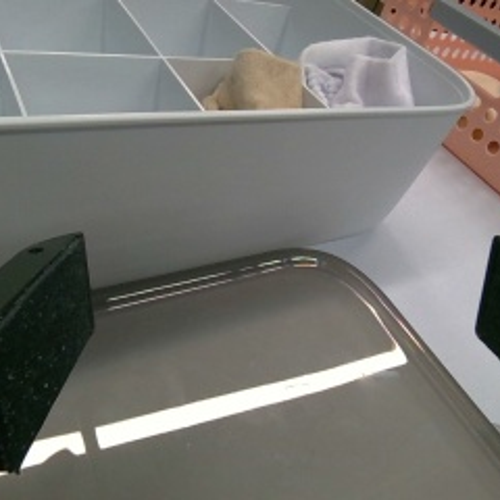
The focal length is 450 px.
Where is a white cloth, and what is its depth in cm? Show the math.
Location: (355, 67)
Opposite edges: (305, 74), (407, 70)
Size in the image = sqrt((407 - 305)^2 + (74 - 70)^2) = 102 px
Actual size ≈ 5.2 cm
Depth = focal length * actual size / size in the image = 450 * 5.2 / 102 = 22.9 cm
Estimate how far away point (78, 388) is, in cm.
13.9
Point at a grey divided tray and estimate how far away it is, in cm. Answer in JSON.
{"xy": [7, 128], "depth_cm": 9.8}
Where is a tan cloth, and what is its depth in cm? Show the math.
Location: (259, 86)
Opposite edges: (223, 79), (301, 79)
Size in the image = 301 - 223 = 78 px
Actual size ≈ 3.5 cm
Depth = focal length * actual size / size in the image = 450 * 3.5 / 78 = 20.2 cm
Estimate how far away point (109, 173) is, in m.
0.122
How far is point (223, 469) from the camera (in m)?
0.133
